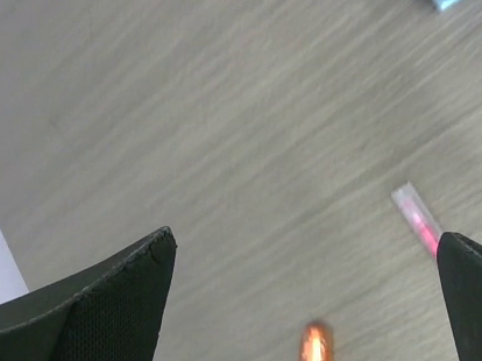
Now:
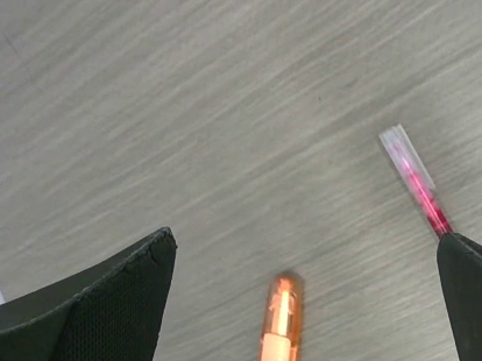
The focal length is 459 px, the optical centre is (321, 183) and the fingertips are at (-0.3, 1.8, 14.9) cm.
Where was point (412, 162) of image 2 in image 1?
[423, 216]
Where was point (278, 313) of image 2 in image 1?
[311, 360]
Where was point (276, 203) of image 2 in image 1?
[302, 257]
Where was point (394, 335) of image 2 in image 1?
out of view
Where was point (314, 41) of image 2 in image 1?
[326, 110]
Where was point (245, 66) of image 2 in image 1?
[265, 136]
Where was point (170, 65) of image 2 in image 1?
[198, 137]
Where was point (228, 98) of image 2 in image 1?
[252, 165]
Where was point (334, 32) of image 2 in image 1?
[343, 101]
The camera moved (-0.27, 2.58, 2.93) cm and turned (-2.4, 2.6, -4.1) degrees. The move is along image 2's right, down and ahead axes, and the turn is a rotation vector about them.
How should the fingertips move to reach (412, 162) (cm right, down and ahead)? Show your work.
Same point in image 1: (423, 216)
Lens distortion: small
Corrected for the turn = (423, 216) rotated by (2.4, -2.6, 4.1) degrees = (399, 203)
Shift in y = 203 - 162 = 41 px
Pixels from centre = 203 - 183 = 20 px
Depth = (focal length * move down - pixels from centre * move ahead) / shift = (459 * 2.58 - 20 * 2.93) / 41 = (1184.22 - 58.6) / 41 = 1125.62 / 41 = 27.5 cm
Right of the camera = (x - centre x) * depth / focal length = (412 - 321) * 27.5 / 459 = 5.5 cm
Down from the camera = (y - centre y) * depth / focal length = (162 - 183) * 27.5 / 459 = -1.3 cm
From the fingertips = (right, down, depth) - fingertips = (5.5, -1.3, 27.5) - (-0.3, 1.8, 14.9) = (5.8, -3.1, 12.6) cm
Between the fingers? no
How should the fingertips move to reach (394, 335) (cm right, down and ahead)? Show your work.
Same point in image 1: out of view, so can't triangulate
Estimated depth: about 28.5 cm
Right of the camera = (x - centre x) * depth / focal length = (394 - 321) * 28.5 / 459 = 4.5 cm
Down from the camera = (y - centre y) * depth / focal length = (335 - 183) * 28.5 / 459 = 9.4 cm
From the fingertips = (right, down, depth) - fingertips = (4.5, 9.4, 28.5) - (-0.3, 1.8, 14.9) = (4.8, 7.6, 13.6) cm
Between the fingers? no
